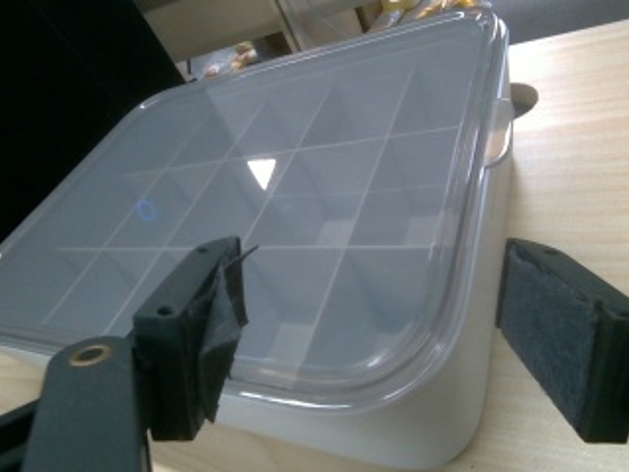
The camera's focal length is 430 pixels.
Operator: closer to camera: the point at (59, 225) or the point at (52, 71)?
Robot: That would be the point at (59, 225).
Operator: Camera-to-point at (168, 115) range?
Robot: Around 37.3 centimeters.
Operator: I need the depth offset of the point at (248, 115) relative to the point at (547, 179), please.
Robot: The point at (248, 115) is farther by 6.9 centimeters.
